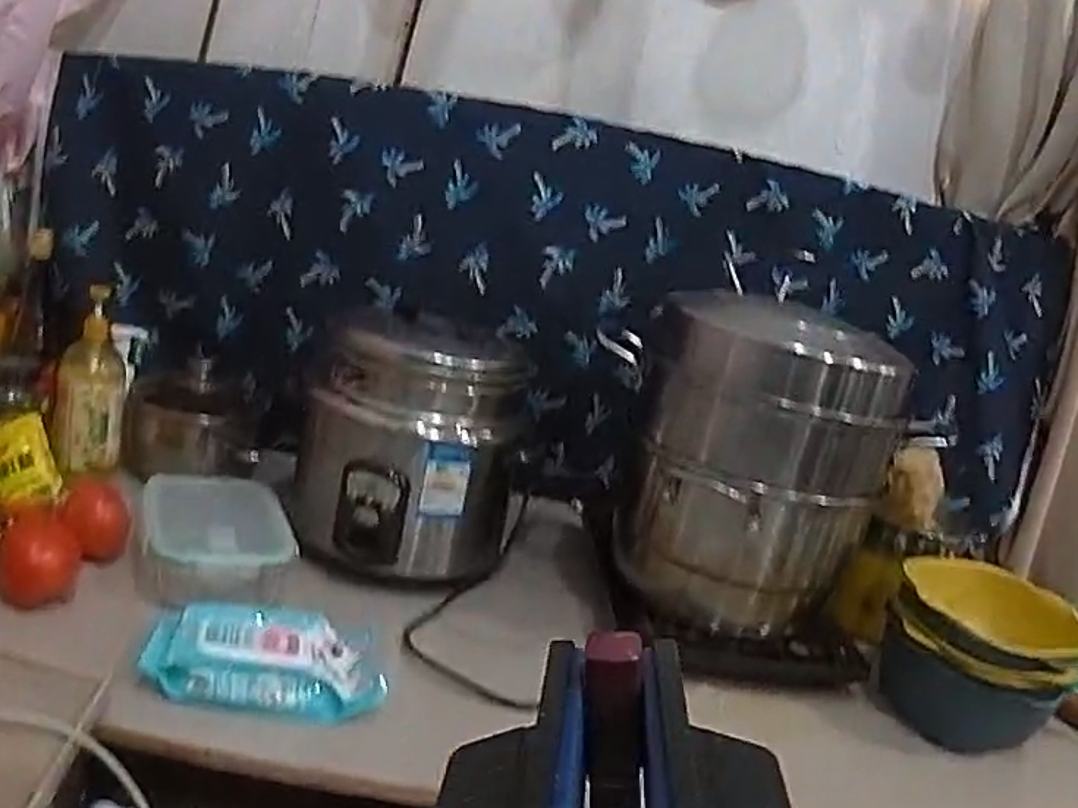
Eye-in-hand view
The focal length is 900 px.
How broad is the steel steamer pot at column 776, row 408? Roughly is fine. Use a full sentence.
The steel steamer pot at column 776, row 408 is approximately 25 centimeters in width.

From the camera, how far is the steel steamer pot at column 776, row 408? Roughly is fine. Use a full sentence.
From the look of it, the steel steamer pot at column 776, row 408 is 83 centimeters from the camera.

